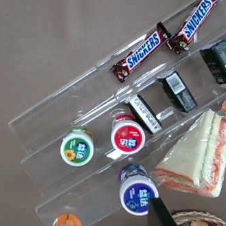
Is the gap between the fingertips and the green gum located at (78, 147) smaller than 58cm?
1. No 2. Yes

2.

